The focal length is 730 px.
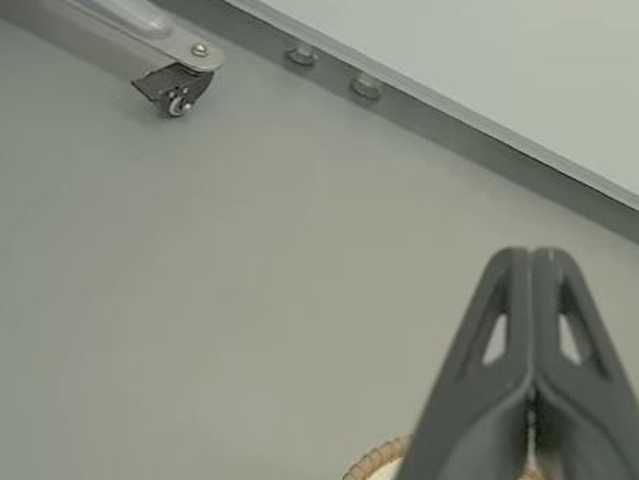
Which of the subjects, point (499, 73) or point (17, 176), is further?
point (499, 73)

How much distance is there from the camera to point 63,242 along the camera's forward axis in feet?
2.19

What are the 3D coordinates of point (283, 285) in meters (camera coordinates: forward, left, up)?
(0.701, 0.029, -0.042)

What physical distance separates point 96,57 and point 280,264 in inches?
11.48

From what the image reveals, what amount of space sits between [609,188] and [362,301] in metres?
0.35

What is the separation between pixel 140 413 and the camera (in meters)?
0.59

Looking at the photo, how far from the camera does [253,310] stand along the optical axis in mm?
672

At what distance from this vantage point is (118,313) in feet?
2.10

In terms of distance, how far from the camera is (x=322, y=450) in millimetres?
601

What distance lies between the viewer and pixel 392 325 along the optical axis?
27.65 inches

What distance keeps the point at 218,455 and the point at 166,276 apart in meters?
0.17

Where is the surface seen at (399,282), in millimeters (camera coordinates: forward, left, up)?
(742, -82, -43)

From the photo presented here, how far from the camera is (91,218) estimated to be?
693mm

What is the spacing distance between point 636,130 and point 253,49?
46.6cm

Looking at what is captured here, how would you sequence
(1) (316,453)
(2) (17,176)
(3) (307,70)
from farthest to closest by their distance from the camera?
(3) (307,70) > (2) (17,176) > (1) (316,453)

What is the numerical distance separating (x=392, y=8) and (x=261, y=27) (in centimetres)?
20.5

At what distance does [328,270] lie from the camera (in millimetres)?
724

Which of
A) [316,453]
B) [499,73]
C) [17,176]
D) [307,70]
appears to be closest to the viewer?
[316,453]

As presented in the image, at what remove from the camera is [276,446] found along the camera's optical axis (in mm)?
595

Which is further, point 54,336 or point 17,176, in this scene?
point 17,176

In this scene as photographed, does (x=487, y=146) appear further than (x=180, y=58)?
Yes

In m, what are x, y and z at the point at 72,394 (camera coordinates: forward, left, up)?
(0.587, 0.173, -0.112)

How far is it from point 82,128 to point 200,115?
0.378ft
